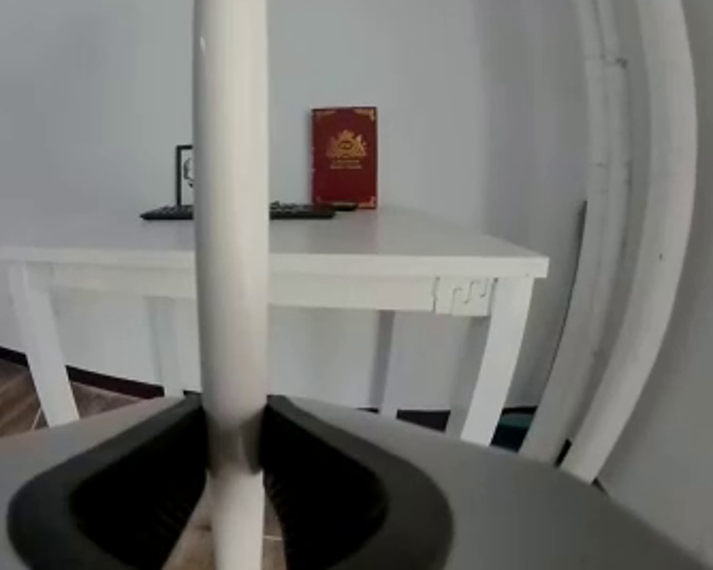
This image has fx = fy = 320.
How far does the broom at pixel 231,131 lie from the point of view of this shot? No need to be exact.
About 3 inches
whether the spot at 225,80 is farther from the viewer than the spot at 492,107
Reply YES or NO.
NO
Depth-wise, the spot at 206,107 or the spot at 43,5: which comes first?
The spot at 206,107
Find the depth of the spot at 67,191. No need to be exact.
About 30 inches
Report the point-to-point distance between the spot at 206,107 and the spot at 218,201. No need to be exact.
About 1 inch
